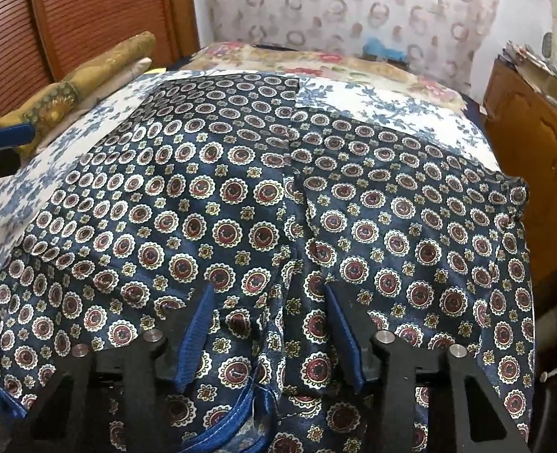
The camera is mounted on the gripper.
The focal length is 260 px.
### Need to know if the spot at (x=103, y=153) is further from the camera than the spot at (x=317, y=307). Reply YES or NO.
YES

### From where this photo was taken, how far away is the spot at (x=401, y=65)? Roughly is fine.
1.35 m

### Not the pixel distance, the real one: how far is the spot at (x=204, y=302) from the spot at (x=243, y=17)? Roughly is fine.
2.28 m

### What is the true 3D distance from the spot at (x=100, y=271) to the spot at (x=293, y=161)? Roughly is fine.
0.14 m

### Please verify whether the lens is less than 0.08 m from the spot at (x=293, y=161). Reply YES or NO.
NO

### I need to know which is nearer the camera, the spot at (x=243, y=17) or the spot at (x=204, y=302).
the spot at (x=204, y=302)

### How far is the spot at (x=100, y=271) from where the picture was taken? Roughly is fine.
0.12 m

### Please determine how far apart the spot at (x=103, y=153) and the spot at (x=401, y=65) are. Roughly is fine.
1.84 m

